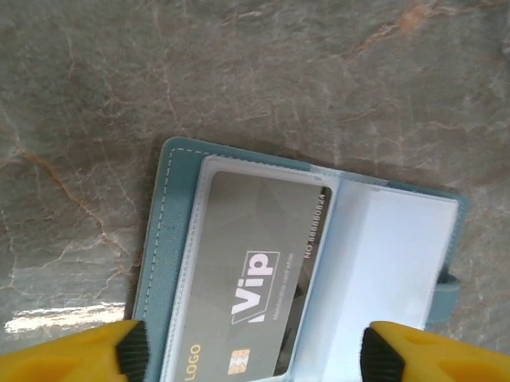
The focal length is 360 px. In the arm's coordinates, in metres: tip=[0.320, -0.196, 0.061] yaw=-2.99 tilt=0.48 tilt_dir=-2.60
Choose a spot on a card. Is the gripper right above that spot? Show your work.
Card: pixel (236, 249)
Spot straight below the gripper: (206, 276)
Gap right in the image ≈ 0.012 m
Gap up in the image ≈ 0.008 m
Image right, in the arm's axes = (cos(yaw), sin(yaw)) = (cos(-2.99), sin(-2.99)) = (-0.989, -0.151)
Image up, in the arm's axes = (-sin(yaw), cos(yaw)) = (0.151, -0.989)
Move = gap right * image right + gap up * image up = 0.012 * (-0.989, -0.151) + 0.008 * (0.151, -0.989) = (-0.011, -0.010) m
Goal = tip + move = (0.320, -0.196) + (-0.011, -0.010) = (0.309, -0.206) m
Distance to move = sqrt((-0.011)^2 + (-0.010)^2) = 0.015 m
Lined up (within 0.02 m)? 0.015 < 0.02, so yes
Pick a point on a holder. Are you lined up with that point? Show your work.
Holder: pixel (164, 231)
Spot straight below the gripper: (206, 276)
Gap right in the image ≈ -0.012 m
Gap up in the image ≈ 0.019 m
Image right, in the arm's axes = (cos(yaw), sin(yaw)) = (cos(-2.99), sin(-2.99)) = (-0.989, -0.151)
Image up, in the arm's axes = (-sin(yaw), cos(yaw)) = (0.151, -0.989)
Move = gap right * image right + gap up * image up = -0.012 * (-0.989, -0.151) + 0.019 * (0.151, -0.989) = (0.015, -0.017) m
Goal = tip + move = (0.320, -0.196) + (0.015, -0.017) = (0.335, -0.213) m
Distance to move = sqrt(0.015^2 + (-0.017)^2) = 0.023 m
Lined up (within 0.02 m)? 0.023 >= 0.02, so no
